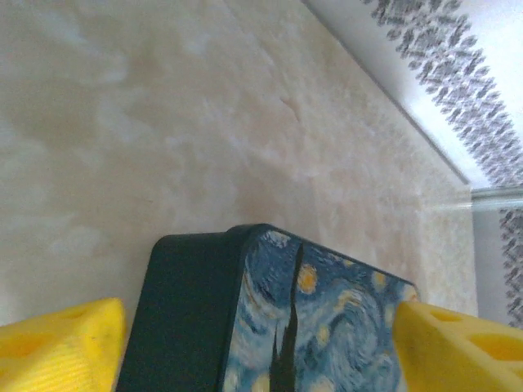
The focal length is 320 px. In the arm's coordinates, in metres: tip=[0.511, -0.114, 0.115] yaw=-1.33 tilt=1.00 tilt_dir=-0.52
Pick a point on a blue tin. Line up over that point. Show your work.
Blue tin: pixel (319, 309)
Where the gripper would land: (119, 294)
Gap right in the picture: about 0.057 m
Gap up in the picture: about -0.005 m
Picture right, in the arm's axes = (cos(yaw), sin(yaw)) = (cos(-1.33), sin(-1.33)) = (0.238, -0.971)
Picture up, in the arm's axes = (-sin(yaw), cos(yaw)) = (0.971, 0.238)
Move = gap right * picture right + gap up * picture up = 0.057 * (0.238, -0.971) + (-0.005) * (0.971, 0.238) = (0.009, -0.057) m
Target = tip + move = (0.511, -0.114) + (0.009, -0.057) = (0.520, -0.171) m
Distance to move = sqrt(0.009^2 + (-0.057)^2) = 0.058 m
Lined up before the move (within 0.02 m)? 0.058 >= 0.02, so no
